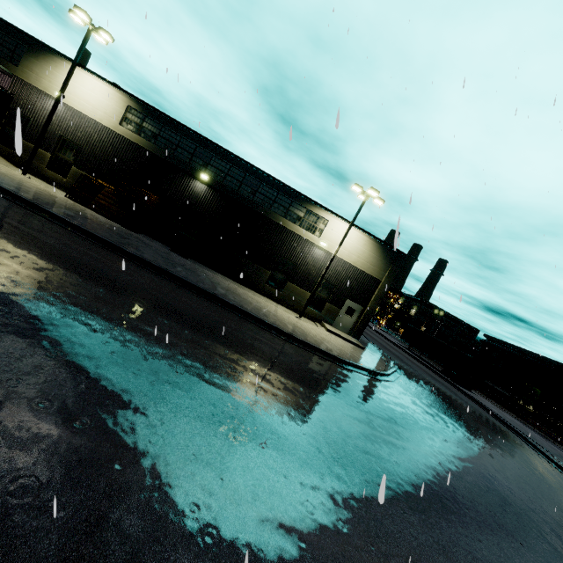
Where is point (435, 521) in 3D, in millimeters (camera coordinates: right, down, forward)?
(3169, 4920, 5777)

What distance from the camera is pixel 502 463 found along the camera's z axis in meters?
12.4

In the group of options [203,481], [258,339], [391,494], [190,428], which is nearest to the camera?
[203,481]

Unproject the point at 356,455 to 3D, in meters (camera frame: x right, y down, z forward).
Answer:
(1.76, 4.07, 6.60)

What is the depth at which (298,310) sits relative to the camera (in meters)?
21.8

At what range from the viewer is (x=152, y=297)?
9250mm

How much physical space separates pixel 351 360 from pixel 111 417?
512 inches

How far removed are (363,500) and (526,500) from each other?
8.80m

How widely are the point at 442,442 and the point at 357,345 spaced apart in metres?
9.78

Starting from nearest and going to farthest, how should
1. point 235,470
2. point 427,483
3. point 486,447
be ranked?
point 235,470 → point 427,483 → point 486,447

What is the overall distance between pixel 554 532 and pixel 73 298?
14812 millimetres

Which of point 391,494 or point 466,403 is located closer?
point 391,494

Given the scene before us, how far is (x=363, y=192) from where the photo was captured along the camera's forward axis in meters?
19.4

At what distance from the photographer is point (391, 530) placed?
483cm

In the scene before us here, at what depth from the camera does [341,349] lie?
16.6 metres

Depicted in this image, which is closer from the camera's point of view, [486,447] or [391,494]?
[391,494]

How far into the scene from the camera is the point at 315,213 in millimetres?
21109

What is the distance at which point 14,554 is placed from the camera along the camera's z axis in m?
2.27

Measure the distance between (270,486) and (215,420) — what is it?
4.70ft

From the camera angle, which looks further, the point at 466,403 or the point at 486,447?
the point at 466,403

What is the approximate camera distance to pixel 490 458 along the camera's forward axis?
12.1m

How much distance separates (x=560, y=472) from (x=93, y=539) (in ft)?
81.9

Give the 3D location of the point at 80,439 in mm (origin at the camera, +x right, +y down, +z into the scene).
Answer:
(-2471, 1941, 3461)
